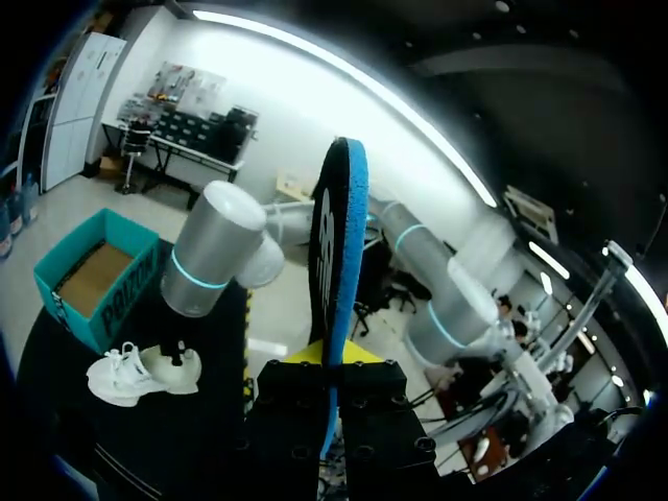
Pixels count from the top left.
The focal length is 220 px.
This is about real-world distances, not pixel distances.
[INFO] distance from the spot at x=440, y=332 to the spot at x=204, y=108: 2.9 meters
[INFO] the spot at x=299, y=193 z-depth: 2.7 meters
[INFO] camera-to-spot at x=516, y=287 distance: 4.9 meters
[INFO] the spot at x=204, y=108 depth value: 1.8 meters
